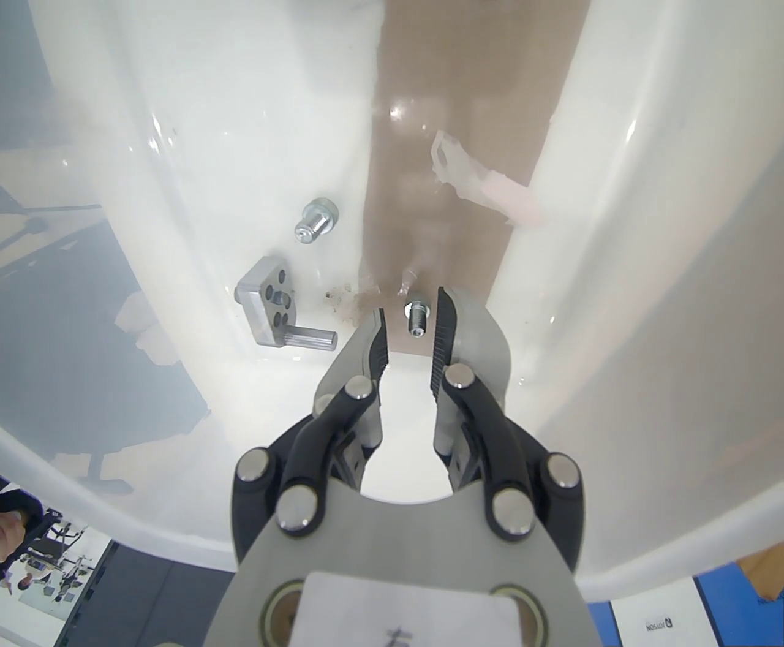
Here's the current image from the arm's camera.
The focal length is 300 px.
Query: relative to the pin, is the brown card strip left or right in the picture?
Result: Right.
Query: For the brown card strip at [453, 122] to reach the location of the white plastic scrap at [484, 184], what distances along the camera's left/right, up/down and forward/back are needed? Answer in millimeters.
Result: 13 mm right, 16 mm down and 12 mm forward.
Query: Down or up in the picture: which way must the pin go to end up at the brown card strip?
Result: Up.
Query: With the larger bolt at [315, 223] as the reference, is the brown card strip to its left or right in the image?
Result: Right.
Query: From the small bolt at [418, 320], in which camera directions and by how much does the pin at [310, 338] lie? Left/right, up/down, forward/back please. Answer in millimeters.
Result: 52 mm left, 9 mm down and 8 mm forward.
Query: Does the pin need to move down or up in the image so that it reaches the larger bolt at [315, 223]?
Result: Up.
